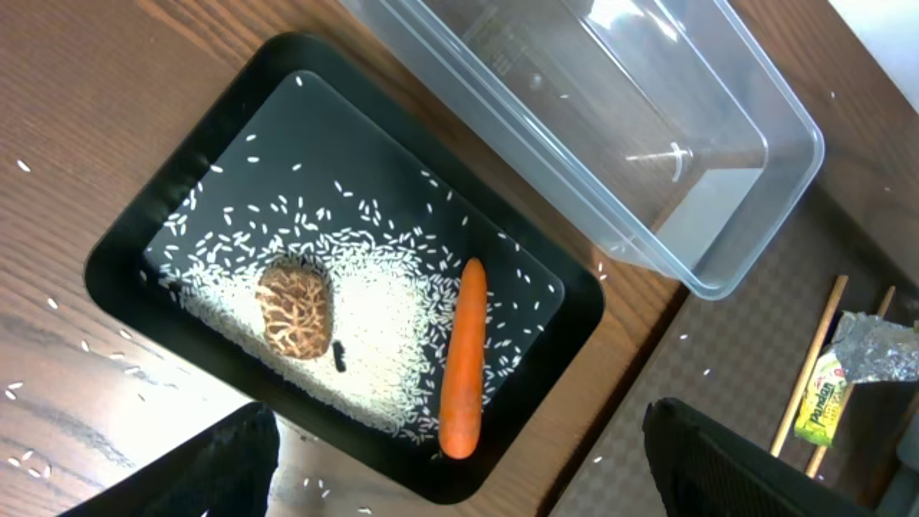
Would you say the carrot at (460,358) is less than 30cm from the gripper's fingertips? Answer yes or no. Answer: yes
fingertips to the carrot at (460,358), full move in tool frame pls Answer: 0.1cm left; 12.9cm down; 18.6cm forward
